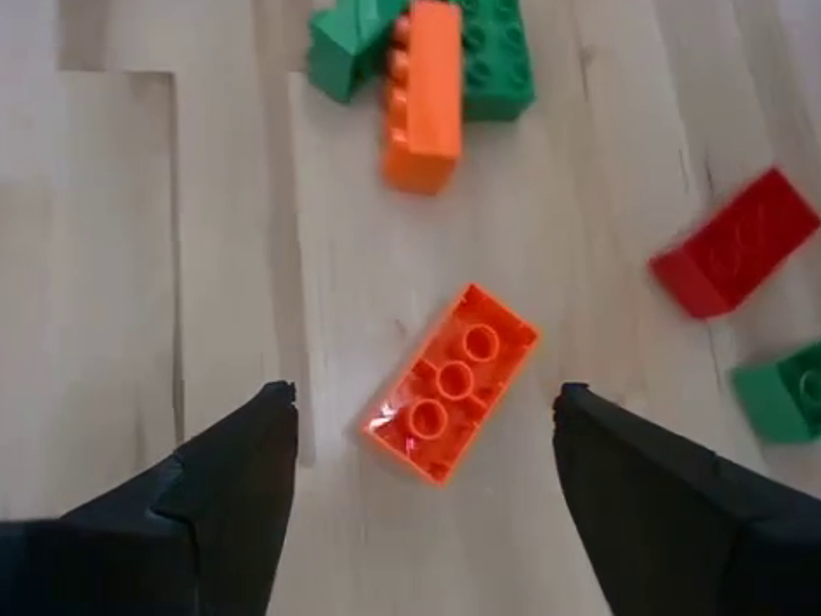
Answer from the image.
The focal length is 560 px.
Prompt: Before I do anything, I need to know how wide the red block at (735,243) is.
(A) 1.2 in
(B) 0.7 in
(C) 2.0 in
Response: (A) 1.2 in

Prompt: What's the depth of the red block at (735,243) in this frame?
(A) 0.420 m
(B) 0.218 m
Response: (B) 0.218 m

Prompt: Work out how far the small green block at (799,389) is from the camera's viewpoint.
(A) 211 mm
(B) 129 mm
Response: (A) 211 mm

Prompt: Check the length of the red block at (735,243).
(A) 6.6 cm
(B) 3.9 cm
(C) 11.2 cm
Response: (A) 6.6 cm

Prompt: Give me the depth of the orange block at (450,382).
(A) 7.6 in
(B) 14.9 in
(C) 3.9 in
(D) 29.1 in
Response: (A) 7.6 in

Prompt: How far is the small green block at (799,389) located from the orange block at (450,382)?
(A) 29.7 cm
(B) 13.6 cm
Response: (B) 13.6 cm

